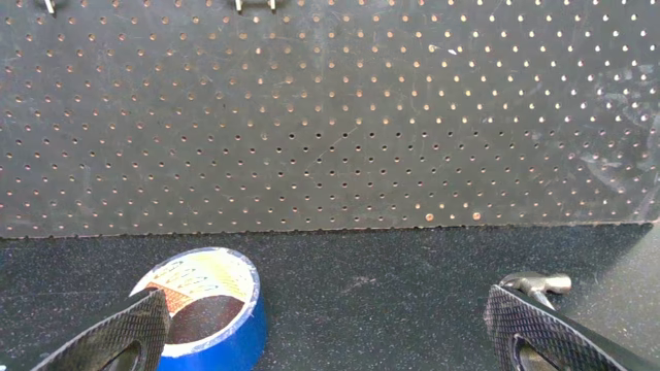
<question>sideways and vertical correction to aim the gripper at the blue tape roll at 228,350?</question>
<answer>I'd say 6.4 centimetres left and 11.5 centimetres down.</answer>
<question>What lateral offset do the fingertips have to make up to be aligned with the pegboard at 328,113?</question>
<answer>Approximately 0.4 centimetres left.</answer>
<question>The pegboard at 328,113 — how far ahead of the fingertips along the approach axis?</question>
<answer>Still 23.9 centimetres.</answer>
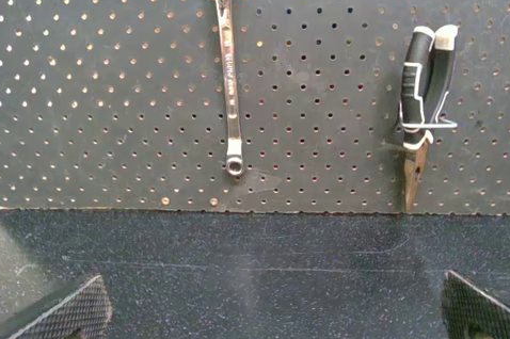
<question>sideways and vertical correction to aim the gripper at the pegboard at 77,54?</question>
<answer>I'd say 19.1 centimetres left and 2.4 centimetres up.</answer>
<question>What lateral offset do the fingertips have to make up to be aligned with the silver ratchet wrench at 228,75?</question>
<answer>Approximately 4.8 centimetres left.</answer>
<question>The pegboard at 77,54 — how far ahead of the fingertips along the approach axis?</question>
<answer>Still 24.8 centimetres.</answer>
